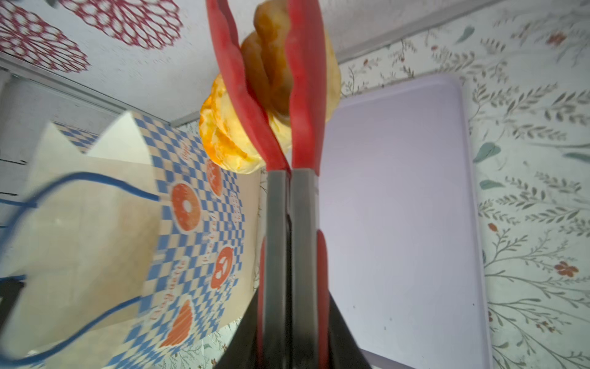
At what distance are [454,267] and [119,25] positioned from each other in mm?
686

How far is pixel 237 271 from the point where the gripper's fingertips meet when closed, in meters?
0.260

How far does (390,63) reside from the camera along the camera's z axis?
35.1cm

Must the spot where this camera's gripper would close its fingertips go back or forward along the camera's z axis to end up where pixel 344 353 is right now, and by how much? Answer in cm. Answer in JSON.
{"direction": "back", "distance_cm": 3.6}

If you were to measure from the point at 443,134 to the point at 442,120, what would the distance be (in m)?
0.019

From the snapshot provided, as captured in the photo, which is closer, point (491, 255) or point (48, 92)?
point (491, 255)

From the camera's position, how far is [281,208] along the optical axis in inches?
2.91

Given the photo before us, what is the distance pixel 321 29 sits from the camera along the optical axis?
87mm

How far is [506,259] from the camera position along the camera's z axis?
0.237m

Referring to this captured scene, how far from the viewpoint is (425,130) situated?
30.2cm

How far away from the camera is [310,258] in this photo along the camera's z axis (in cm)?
6.9

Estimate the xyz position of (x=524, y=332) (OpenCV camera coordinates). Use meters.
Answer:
(0.249, 0.154, 0.221)

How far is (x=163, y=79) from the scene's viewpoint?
21.76 inches

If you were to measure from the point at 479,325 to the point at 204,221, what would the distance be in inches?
13.29

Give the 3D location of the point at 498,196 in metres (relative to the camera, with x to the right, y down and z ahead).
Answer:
(0.251, 0.020, 0.251)

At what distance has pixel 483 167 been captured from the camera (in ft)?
0.862

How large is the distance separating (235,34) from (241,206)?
281 mm

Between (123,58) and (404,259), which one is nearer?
(404,259)

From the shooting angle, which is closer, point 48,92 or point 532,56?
point 532,56

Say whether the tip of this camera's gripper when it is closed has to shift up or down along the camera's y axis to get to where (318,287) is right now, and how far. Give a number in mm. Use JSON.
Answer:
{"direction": "up", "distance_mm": 17}

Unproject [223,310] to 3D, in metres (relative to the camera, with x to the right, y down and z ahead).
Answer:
(-0.105, 0.186, 0.311)

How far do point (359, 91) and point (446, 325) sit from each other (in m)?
0.346

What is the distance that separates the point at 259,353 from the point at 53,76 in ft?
2.732

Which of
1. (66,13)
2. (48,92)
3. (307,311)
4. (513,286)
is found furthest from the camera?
(48,92)

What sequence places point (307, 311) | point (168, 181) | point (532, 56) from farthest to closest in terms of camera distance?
point (532, 56)
point (168, 181)
point (307, 311)

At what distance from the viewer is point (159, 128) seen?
227 mm

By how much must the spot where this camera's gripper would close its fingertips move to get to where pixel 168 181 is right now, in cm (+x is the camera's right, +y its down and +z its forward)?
(-12.2, -4.8, 10.9)
